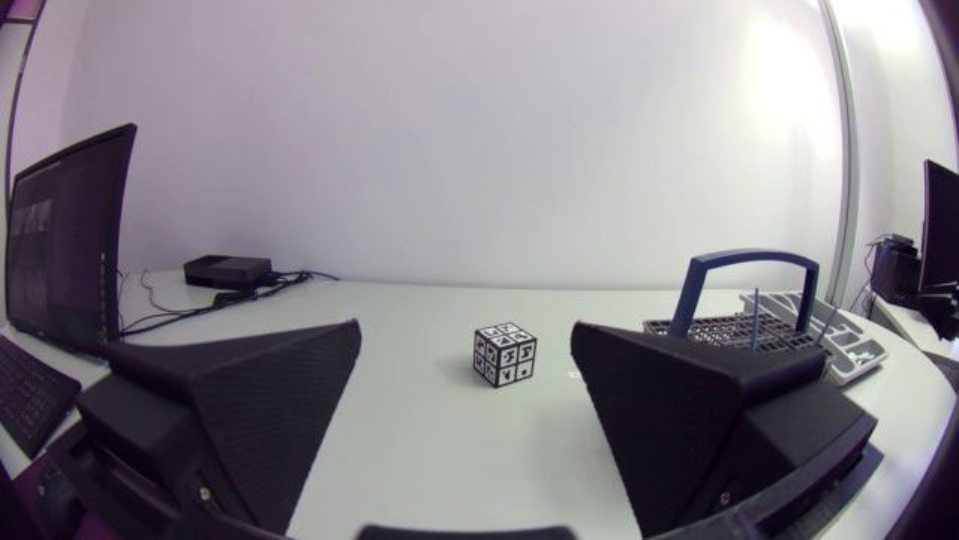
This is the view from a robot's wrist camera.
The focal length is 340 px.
Question: Jaw opening for the small patterned cube located at <504, 344>? Reply in plain English.
Answer: I'd put it at 8.0 centimeters.

